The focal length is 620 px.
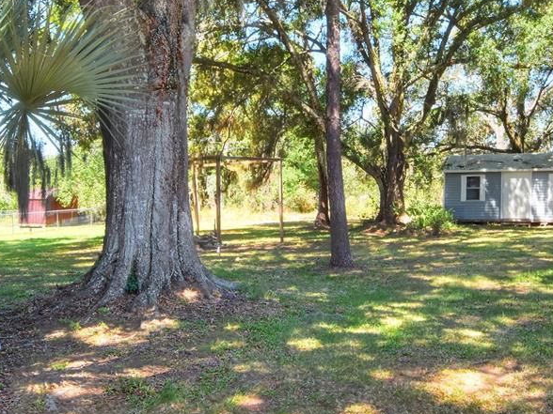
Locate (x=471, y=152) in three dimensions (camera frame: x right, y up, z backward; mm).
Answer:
(8020, 2229, -25309)

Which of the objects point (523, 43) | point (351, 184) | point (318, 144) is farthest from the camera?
point (351, 184)

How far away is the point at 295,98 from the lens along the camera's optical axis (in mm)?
16752

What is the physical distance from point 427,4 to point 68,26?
48.0 ft

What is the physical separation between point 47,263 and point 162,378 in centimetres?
844

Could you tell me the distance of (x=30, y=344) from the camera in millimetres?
5361

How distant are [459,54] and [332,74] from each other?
8.66 meters

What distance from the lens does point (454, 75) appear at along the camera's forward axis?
1812cm

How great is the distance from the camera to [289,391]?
406cm

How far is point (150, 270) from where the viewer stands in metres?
6.55

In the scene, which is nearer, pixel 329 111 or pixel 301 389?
pixel 301 389

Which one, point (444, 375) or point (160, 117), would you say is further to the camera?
point (160, 117)

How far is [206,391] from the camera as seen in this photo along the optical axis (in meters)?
4.09

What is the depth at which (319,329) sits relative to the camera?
5800mm

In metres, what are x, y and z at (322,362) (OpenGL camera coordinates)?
(0.35, -1.20, -4.68)

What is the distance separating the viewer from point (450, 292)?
25.5 feet

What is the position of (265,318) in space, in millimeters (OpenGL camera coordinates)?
(-110, -1152, -6302)

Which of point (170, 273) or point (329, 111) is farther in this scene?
point (329, 111)

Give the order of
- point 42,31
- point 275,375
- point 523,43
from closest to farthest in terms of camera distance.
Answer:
point 42,31
point 275,375
point 523,43

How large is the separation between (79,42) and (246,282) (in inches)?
211

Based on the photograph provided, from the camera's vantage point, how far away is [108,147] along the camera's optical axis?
6.81 m

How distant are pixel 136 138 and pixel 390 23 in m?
10.2

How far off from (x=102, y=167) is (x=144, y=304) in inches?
979
